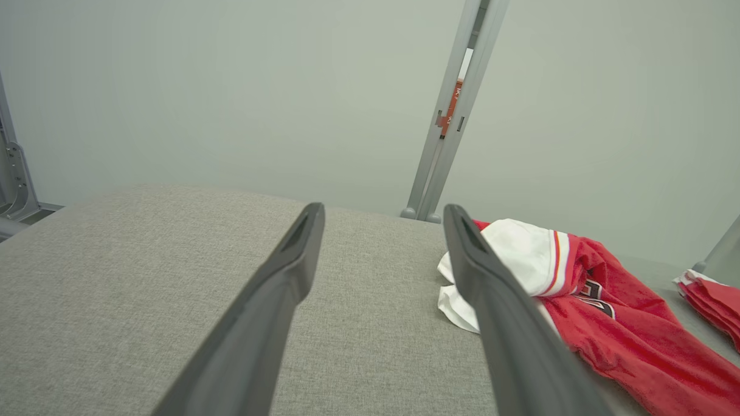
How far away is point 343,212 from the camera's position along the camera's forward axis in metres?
0.458

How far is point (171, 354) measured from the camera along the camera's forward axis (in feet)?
0.699

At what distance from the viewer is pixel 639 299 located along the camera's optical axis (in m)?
0.315

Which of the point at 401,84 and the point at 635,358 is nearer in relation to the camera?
the point at 635,358

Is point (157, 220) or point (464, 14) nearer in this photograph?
point (157, 220)

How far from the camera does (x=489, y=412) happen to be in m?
0.221

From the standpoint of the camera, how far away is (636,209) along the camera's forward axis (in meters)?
0.816

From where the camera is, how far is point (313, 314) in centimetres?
26.5

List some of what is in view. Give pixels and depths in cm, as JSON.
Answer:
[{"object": "garment", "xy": [612, 317], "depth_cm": 28.1}]

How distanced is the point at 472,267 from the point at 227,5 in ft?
2.408

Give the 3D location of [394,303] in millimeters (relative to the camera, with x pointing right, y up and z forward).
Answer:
(24, -94, 295)

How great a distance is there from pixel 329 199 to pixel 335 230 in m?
0.399

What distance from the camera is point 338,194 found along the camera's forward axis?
783 millimetres

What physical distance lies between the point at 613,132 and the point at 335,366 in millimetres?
853

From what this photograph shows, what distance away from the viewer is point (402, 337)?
0.862 ft

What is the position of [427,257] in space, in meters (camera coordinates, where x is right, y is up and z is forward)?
(0.073, -0.062, 0.379)

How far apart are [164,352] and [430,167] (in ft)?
2.140
